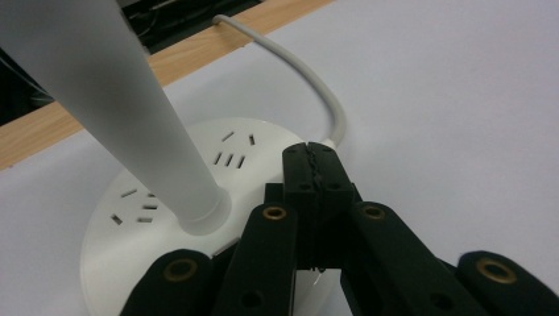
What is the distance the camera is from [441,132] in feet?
0.554

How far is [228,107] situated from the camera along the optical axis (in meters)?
0.207

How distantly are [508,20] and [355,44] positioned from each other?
0.118 metres

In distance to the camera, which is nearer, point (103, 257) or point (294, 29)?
point (103, 257)

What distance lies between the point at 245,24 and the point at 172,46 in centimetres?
8.2

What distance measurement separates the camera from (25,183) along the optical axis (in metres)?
0.194

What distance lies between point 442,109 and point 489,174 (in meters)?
0.050

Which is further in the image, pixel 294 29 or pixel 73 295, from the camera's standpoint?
pixel 294 29

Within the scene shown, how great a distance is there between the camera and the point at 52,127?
0.238 meters

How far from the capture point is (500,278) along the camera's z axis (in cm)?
5.4

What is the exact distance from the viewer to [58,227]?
6.65 inches

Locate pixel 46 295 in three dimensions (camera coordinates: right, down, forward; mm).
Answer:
(-119, 70, 145)

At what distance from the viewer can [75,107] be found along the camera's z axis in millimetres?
67

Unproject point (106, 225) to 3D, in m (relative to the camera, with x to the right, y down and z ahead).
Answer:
(-0.078, 0.030, 0.128)

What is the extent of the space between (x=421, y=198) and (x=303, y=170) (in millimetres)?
89

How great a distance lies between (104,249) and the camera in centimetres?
12.1

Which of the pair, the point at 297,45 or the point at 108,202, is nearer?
the point at 108,202

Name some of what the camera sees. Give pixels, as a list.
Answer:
- cord [315, 82]
